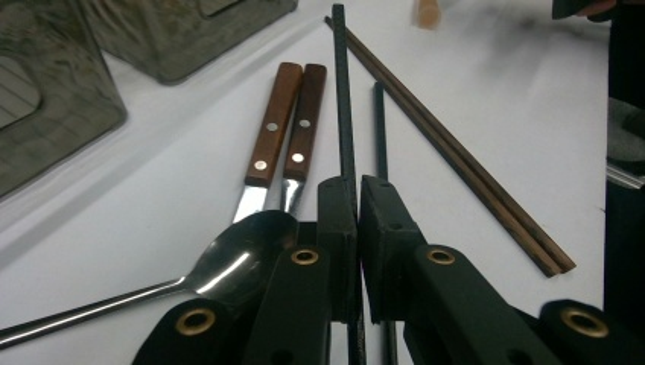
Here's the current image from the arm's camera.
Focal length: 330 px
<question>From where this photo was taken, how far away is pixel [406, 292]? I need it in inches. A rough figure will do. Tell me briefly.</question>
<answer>In camera coordinates, pixel [406, 292] has a depth of 3 in.</answer>
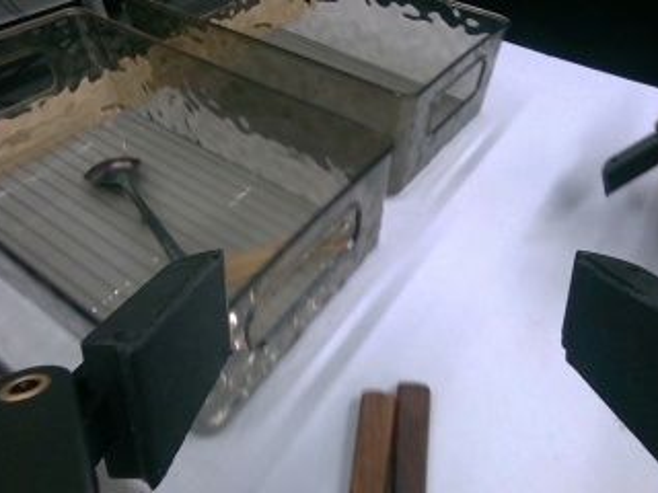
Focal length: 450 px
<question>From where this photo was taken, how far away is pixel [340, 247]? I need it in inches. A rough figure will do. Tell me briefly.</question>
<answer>In camera coordinates, pixel [340, 247] has a depth of 9 in.</answer>
